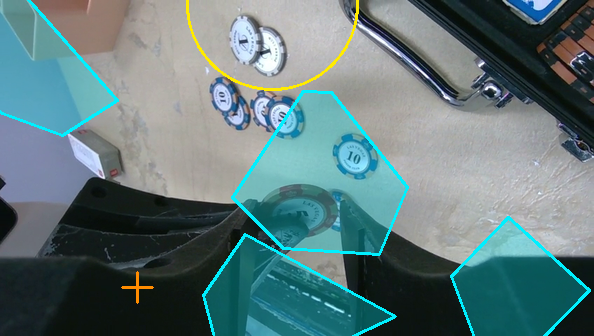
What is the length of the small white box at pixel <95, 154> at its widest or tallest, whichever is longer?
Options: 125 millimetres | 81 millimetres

125 millimetres

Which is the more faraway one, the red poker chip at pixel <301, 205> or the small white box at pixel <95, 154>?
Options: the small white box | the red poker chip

the small white box

